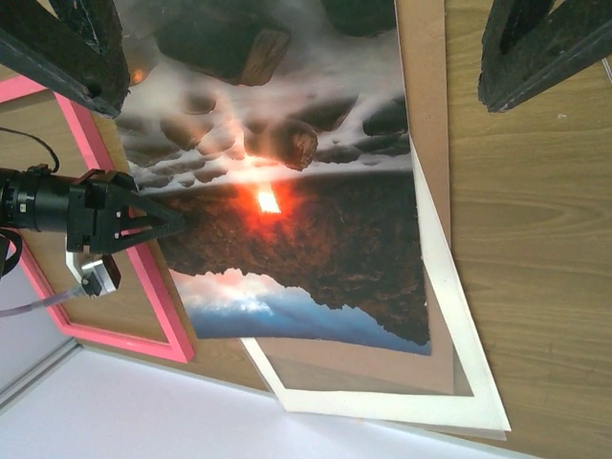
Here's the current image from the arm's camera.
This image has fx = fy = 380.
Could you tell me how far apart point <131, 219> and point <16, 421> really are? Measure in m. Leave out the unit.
0.529
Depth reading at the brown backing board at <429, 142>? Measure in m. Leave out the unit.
0.294
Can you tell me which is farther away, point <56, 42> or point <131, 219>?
point <131, 219>
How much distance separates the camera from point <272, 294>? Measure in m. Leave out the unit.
0.444
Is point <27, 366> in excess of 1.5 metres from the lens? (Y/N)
N
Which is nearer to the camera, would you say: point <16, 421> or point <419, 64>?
point <419, 64>
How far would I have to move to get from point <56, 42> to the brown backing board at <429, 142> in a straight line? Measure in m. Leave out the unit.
0.269
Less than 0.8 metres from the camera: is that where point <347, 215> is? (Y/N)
Y
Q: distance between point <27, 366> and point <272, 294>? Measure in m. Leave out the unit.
0.622
